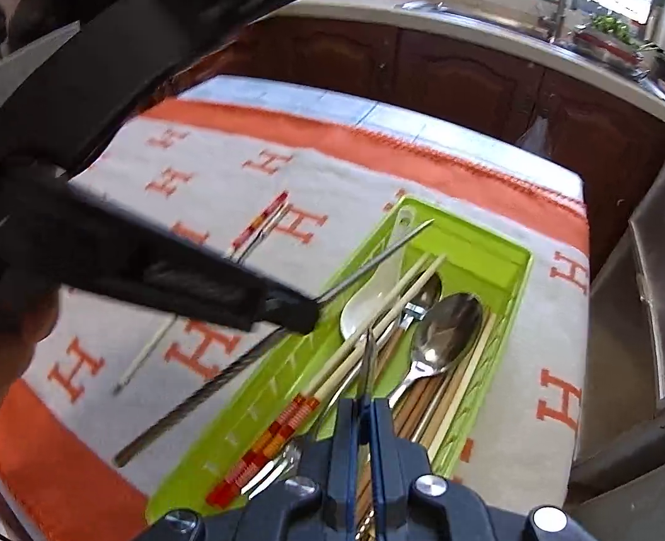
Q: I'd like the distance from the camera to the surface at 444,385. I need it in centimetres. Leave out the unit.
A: 24.1
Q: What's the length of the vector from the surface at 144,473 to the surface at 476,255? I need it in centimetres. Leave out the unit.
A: 29.9
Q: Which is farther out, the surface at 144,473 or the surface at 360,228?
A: surface at 360,228
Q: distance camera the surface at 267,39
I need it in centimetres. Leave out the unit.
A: 93.0
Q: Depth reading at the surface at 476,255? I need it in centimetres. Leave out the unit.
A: 30.8
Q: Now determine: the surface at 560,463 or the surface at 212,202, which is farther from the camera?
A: surface at 212,202
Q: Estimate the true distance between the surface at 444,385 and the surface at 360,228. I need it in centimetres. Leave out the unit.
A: 16.9
